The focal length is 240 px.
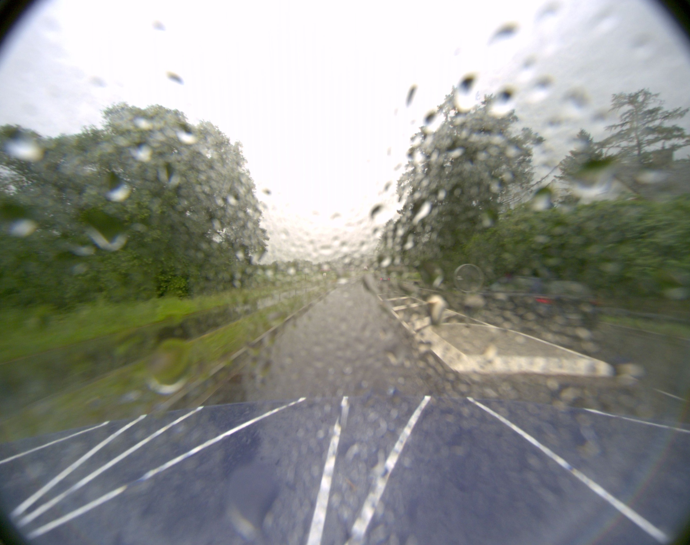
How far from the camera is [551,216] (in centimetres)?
1193

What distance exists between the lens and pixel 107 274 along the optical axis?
18.6 metres

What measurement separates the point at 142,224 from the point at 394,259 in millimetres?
66048

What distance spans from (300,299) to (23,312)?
20720 millimetres

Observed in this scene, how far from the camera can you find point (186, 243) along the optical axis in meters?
22.4

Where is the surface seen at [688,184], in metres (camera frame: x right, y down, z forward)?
(21.37, -5.65, 15.14)

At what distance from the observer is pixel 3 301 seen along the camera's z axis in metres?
18.3

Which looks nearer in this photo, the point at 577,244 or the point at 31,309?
the point at 577,244

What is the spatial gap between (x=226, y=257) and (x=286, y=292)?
6396 mm

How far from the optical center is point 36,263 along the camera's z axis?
17.5 meters

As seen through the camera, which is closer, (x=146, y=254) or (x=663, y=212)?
(x=663, y=212)

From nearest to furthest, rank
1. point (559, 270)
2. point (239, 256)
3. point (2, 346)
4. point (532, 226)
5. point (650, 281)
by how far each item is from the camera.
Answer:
point (2, 346), point (650, 281), point (559, 270), point (532, 226), point (239, 256)

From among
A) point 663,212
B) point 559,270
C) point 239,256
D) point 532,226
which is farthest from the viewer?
point 239,256

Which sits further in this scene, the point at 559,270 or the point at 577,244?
the point at 559,270

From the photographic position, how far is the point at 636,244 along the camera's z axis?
9.16 metres

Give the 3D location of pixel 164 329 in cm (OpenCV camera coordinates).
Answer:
(-725, 217, 969)

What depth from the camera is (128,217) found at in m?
17.6

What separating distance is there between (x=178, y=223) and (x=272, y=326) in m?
19.3

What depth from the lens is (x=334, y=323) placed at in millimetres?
7691

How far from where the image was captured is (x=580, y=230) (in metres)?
10.6

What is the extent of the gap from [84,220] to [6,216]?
773 cm

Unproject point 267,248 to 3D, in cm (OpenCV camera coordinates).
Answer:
(-1011, -340, 3099)

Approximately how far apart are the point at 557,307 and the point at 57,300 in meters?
29.7
